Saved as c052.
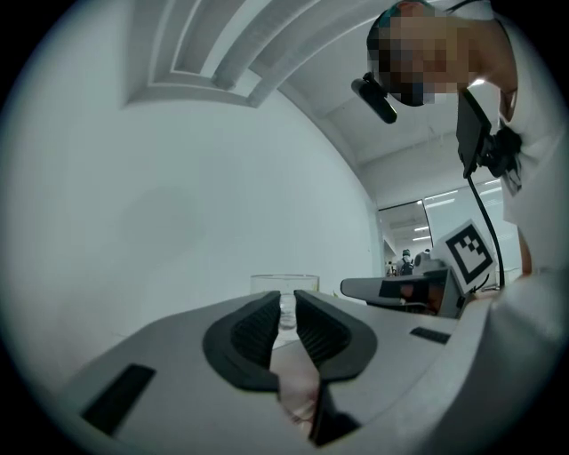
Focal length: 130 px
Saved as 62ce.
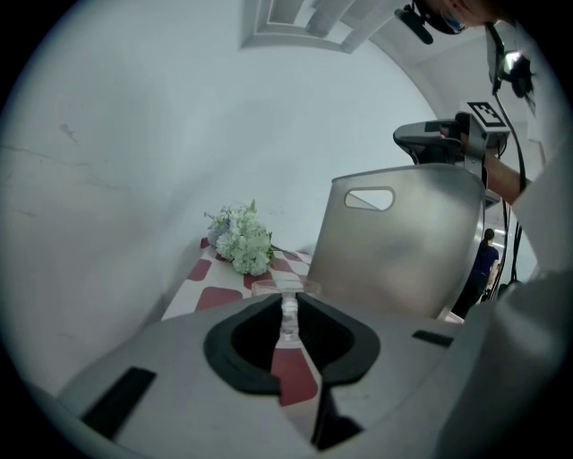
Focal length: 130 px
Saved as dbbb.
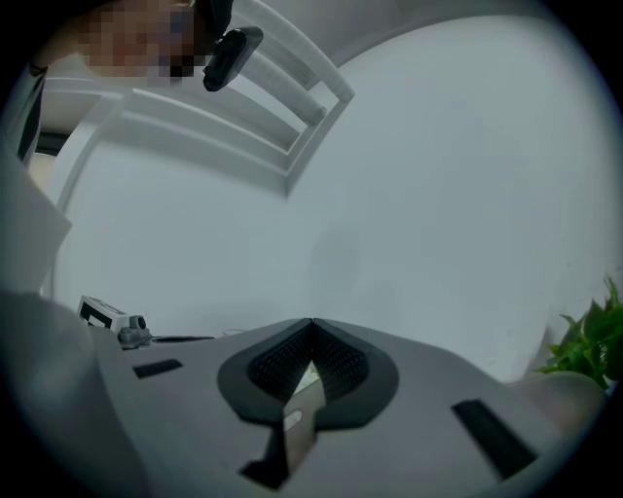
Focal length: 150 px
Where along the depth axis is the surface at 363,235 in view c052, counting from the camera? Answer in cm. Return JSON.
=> {"estimate_cm": 144.6}
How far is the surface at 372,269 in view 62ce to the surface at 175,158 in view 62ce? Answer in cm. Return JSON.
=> {"estimate_cm": 62.3}
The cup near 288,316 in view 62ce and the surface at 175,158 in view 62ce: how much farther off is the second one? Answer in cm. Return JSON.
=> {"estimate_cm": 26.8}
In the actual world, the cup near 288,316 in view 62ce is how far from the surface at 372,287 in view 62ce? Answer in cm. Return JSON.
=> {"estimate_cm": 10.8}
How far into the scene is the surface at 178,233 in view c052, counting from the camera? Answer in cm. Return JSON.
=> {"estimate_cm": 32.3}
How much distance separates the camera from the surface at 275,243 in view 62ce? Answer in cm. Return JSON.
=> {"estimate_cm": 53.7}
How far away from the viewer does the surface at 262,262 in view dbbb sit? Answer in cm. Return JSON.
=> {"estimate_cm": 61.3}
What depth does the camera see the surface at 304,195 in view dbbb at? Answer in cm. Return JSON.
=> {"estimate_cm": 66.8}
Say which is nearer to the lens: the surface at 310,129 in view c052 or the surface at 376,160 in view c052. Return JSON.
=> {"estimate": "surface at 310,129 in view c052"}
